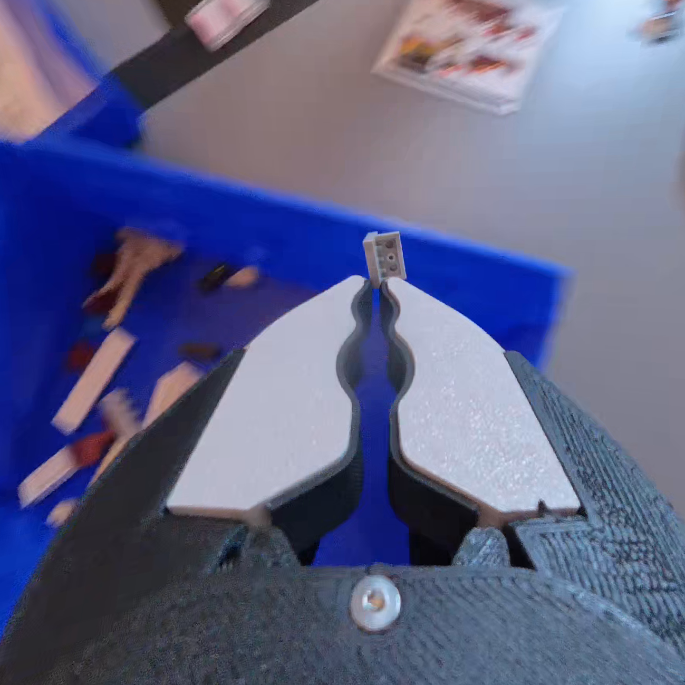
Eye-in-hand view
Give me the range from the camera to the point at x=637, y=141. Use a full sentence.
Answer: Judging by eye, the point at x=637, y=141 is 9.5 inches from the camera.
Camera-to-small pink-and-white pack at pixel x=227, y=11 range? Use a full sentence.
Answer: The photo places the small pink-and-white pack at pixel x=227, y=11 at a depth of 12.0 inches.
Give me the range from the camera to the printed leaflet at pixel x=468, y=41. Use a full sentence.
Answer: The estimated depth of the printed leaflet at pixel x=468, y=41 from the camera is 10.6 inches.
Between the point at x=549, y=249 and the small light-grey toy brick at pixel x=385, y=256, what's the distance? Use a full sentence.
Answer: The distance from the point at x=549, y=249 to the small light-grey toy brick at pixel x=385, y=256 is 6.5 inches.
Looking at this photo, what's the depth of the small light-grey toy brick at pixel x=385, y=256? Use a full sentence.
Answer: The camera sees the small light-grey toy brick at pixel x=385, y=256 at a depth of 5.3 inches.
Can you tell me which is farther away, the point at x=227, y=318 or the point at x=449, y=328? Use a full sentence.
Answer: Depth comparison of the point at x=227, y=318 and the point at x=449, y=328: the farther is the point at x=227, y=318.
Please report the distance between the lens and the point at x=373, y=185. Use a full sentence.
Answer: The point at x=373, y=185 lies at roughly 10.8 inches from the camera.
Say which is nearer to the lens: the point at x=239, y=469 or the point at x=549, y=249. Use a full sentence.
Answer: Checking the point at x=239, y=469 against the point at x=549, y=249, the one with less depth is the point at x=239, y=469.
